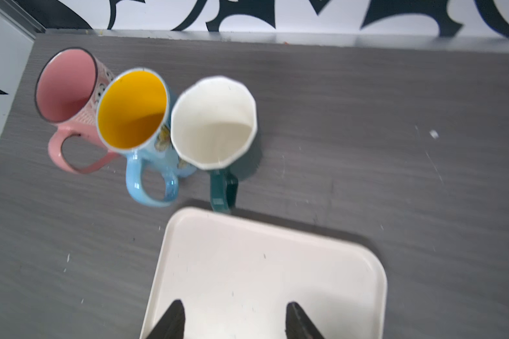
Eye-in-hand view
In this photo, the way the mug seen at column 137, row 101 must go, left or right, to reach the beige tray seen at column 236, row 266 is right.
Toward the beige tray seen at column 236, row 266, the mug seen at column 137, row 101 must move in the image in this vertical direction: down.
